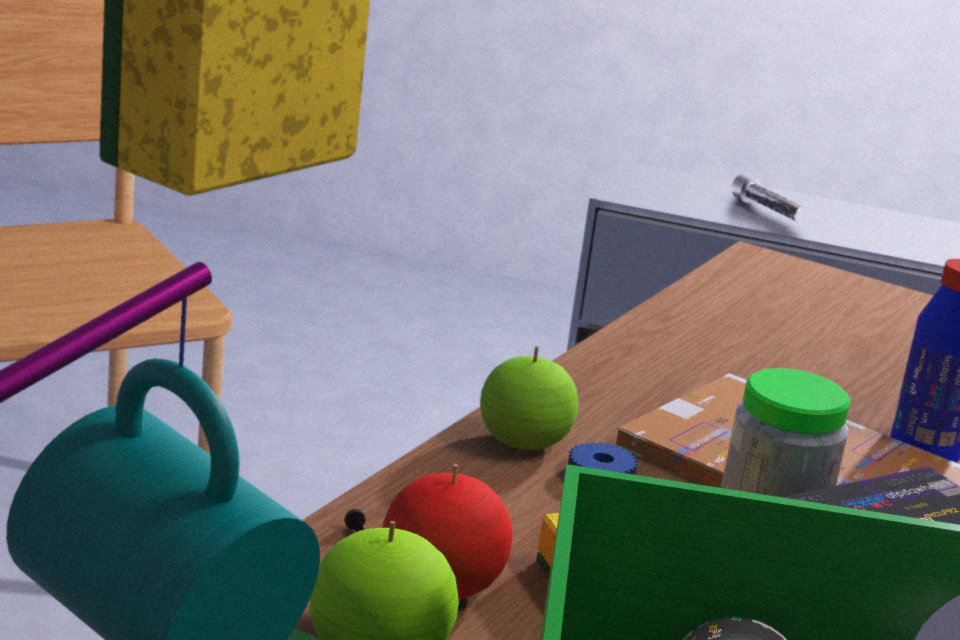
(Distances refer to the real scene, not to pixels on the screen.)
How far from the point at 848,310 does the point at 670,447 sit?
0.371 m

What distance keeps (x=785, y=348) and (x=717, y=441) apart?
0.223m

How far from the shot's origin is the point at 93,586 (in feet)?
1.858

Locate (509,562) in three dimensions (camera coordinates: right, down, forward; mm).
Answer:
(16, 135, 922)

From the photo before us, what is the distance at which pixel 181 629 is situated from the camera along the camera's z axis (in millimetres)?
552

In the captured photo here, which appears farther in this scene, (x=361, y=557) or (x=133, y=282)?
(x=133, y=282)

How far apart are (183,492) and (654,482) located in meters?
0.271

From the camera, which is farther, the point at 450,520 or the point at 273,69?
the point at 450,520

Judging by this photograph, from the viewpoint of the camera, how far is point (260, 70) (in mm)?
403

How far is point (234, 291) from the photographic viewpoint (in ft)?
11.684

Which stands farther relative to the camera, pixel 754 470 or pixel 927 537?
pixel 754 470

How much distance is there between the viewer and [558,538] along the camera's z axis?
709 millimetres

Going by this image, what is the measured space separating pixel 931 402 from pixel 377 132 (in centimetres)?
281.0

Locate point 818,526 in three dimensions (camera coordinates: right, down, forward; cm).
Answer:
(15.6, 9.5, 76.6)

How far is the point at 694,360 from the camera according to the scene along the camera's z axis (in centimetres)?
122.5

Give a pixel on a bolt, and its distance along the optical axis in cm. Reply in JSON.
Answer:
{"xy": [355, 520], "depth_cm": 92.9}

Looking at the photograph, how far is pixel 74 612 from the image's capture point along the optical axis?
586mm

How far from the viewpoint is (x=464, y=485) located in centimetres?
86.5
